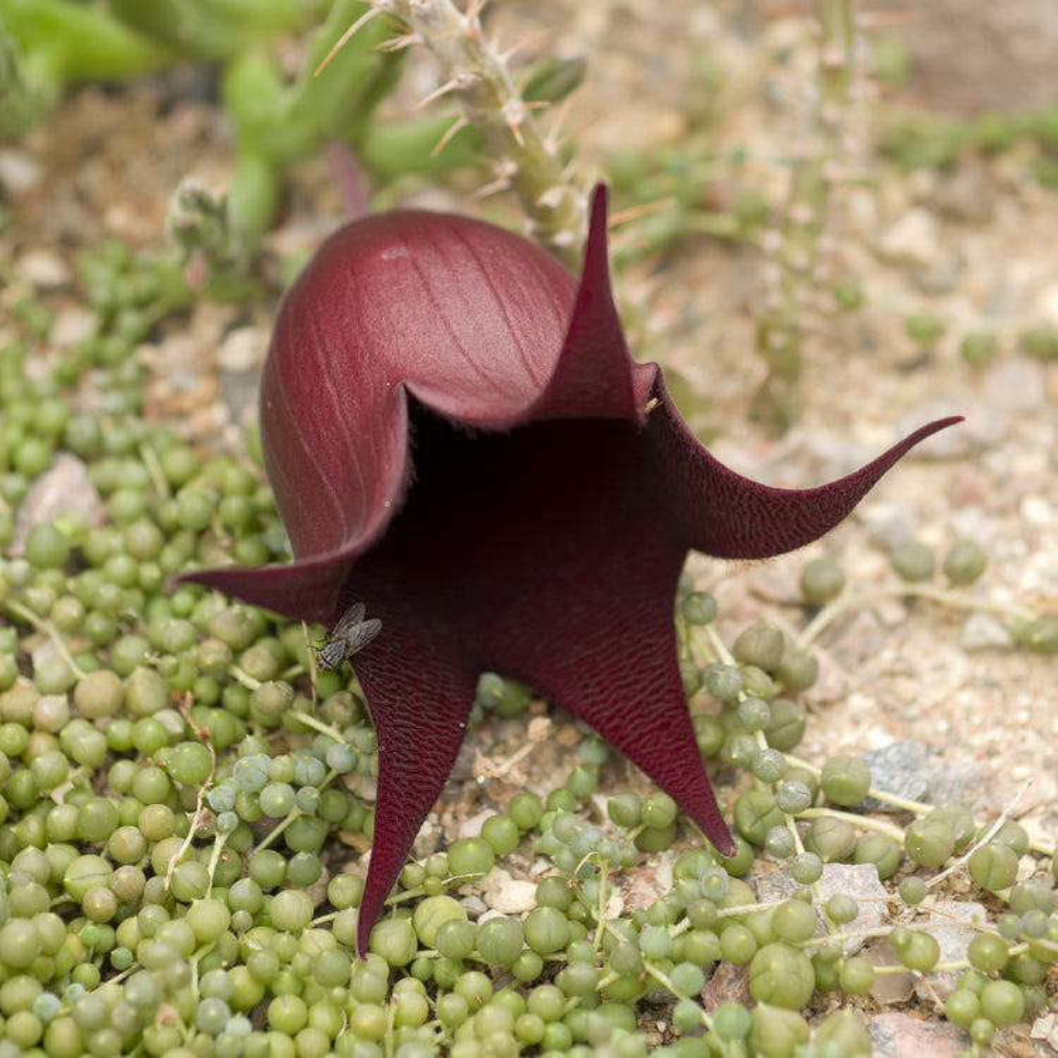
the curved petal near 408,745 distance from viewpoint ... 23 centimetres
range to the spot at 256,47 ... 31 centimetres
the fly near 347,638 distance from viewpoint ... 23 centimetres
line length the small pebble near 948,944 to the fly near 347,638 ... 8 centimetres
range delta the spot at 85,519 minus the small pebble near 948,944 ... 4 centimetres
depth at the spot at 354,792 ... 25 centimetres
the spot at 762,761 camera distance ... 24 centimetres
